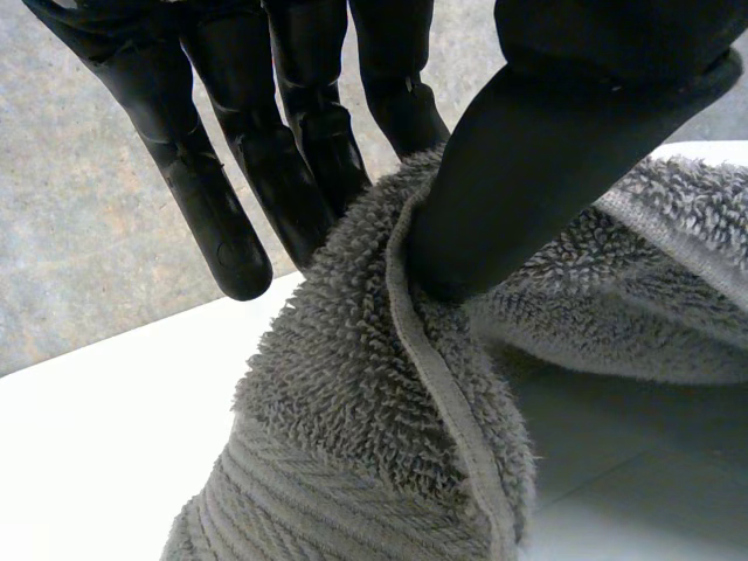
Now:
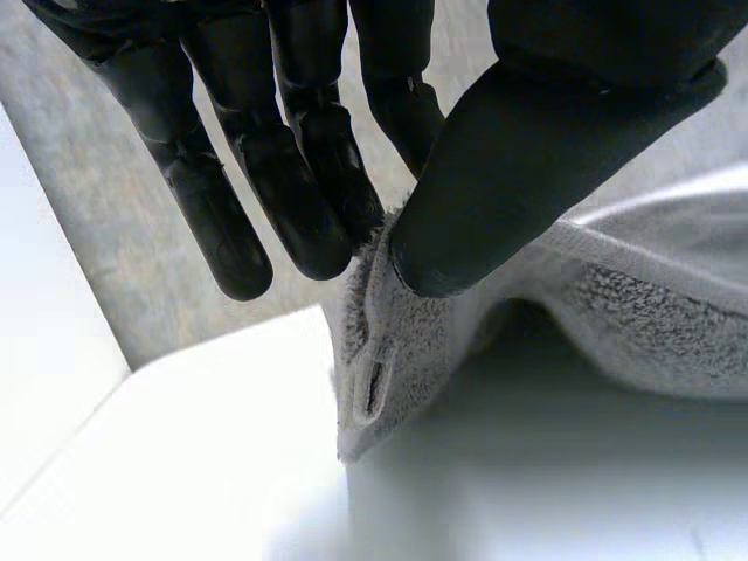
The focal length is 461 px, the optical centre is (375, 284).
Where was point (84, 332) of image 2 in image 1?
out of view
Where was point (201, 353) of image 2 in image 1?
[36, 387]
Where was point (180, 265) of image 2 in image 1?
[13, 291]
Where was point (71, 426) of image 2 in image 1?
out of view
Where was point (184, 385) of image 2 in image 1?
[7, 427]
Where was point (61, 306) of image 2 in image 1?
out of view
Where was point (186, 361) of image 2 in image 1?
[17, 397]
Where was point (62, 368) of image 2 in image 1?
out of view
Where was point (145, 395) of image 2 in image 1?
out of view
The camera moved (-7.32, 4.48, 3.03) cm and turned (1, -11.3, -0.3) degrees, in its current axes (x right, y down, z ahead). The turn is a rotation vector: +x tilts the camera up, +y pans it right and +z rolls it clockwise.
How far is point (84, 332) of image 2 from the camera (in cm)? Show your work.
Same point in image 1: out of view, so can't triangulate
Depth: about 55.2 cm
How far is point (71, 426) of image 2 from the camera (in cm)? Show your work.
Same point in image 1: out of view, so can't triangulate
Depth: about 47.1 cm
